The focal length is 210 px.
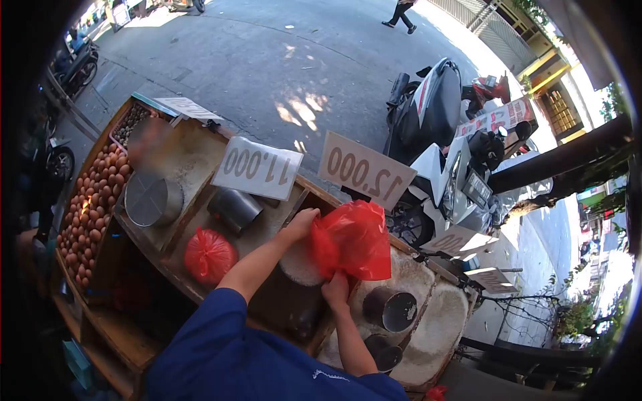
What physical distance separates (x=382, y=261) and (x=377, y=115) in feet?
5.556

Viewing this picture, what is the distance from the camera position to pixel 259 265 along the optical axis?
1.281 feet

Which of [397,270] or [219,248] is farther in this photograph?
[397,270]

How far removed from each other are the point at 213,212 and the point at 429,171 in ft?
3.351

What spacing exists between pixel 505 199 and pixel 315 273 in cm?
157.2

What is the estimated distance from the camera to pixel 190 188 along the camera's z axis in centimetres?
63.7

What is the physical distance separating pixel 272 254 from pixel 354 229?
9.48 inches

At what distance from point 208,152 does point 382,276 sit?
766 mm

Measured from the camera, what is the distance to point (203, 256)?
1.691ft

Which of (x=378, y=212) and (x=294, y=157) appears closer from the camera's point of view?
(x=294, y=157)

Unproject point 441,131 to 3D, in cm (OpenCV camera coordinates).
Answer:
(77.2, -53.0, 119.0)

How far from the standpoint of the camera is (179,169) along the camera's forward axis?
62.7 cm

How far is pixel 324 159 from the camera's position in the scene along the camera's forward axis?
1.685 feet

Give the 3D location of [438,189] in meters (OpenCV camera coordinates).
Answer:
(0.571, -0.099, 0.961)

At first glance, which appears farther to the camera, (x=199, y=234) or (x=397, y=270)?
(x=397, y=270)

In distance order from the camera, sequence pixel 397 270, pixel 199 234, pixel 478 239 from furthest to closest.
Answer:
pixel 397 270
pixel 199 234
pixel 478 239

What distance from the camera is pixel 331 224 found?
2.000 feet

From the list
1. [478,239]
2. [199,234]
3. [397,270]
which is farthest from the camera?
[397,270]

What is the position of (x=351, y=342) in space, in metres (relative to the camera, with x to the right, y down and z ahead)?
(0.058, 0.343, 0.441)

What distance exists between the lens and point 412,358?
0.614 m

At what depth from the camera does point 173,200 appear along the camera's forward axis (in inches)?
23.52

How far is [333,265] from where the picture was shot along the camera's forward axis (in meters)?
0.614

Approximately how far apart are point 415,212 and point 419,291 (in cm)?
68.1
